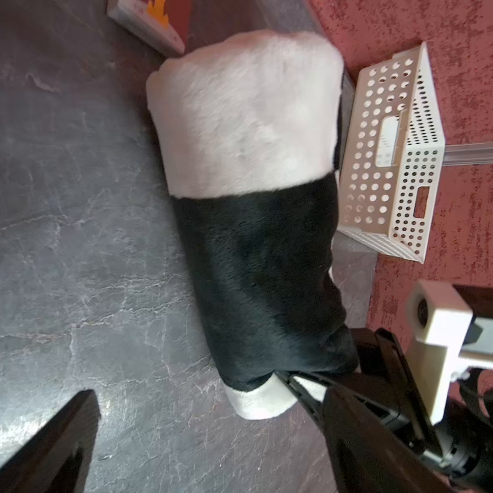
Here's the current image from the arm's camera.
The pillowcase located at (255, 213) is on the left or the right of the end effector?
right
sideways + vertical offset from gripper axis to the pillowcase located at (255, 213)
right by 26mm / up by 29mm
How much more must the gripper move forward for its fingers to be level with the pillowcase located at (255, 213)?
92mm
